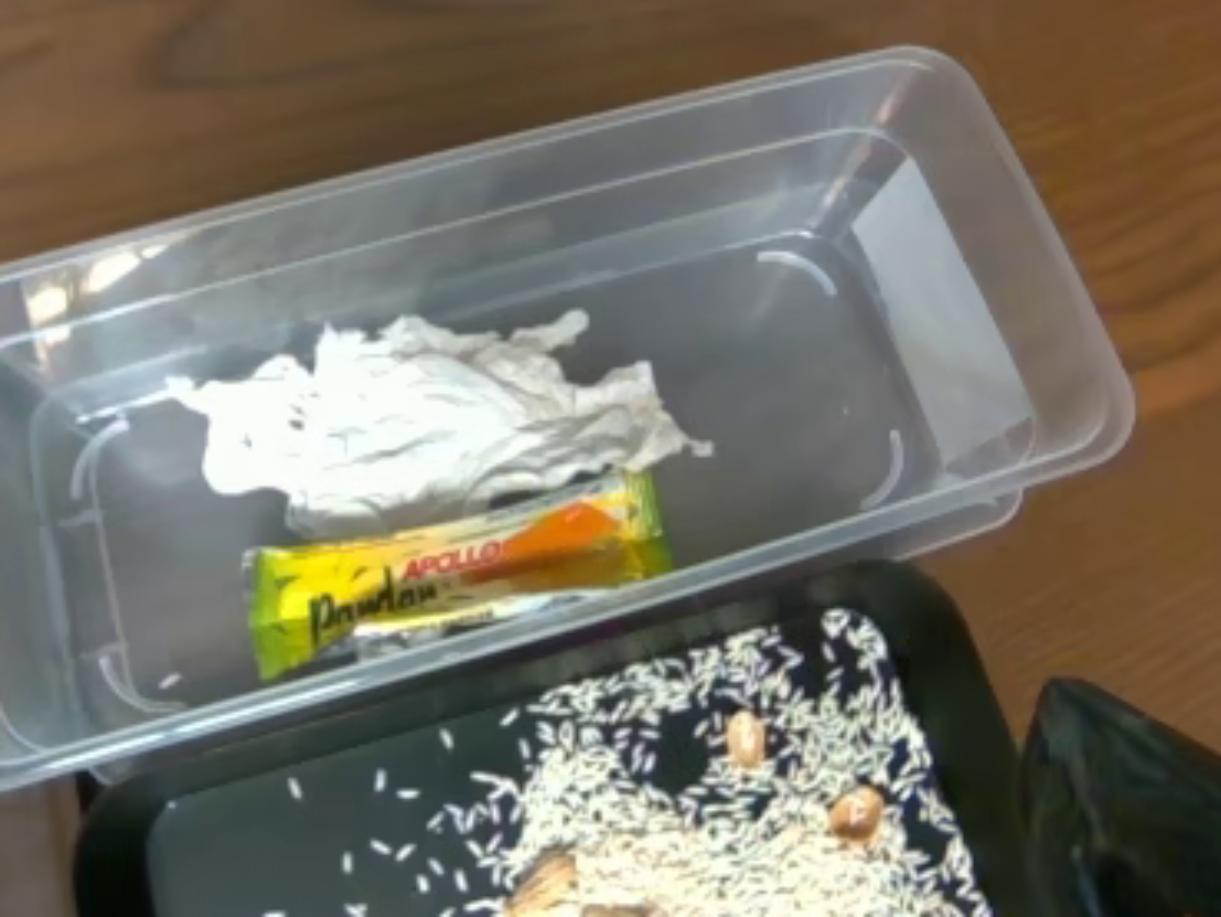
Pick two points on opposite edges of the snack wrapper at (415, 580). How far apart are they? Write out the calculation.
Actual size ≈ 13.5 cm
Edge pixels: (253, 616), (661, 528)
Apparent size = √((661 − 253)² + (616 − 528)²) = 417 px
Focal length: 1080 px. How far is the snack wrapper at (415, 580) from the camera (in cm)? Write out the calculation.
Depth = focal length × actual size / apparent size = 1080 × 13.5 / 417 = 35.0 cm
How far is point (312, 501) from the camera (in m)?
0.359
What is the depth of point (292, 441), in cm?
36.6
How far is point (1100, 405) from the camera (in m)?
0.281
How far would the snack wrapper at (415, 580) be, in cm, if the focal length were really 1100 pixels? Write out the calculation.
Depth = focal length × actual size / apparent size = 1100 × 13.5 / 417 = 35.6 cm
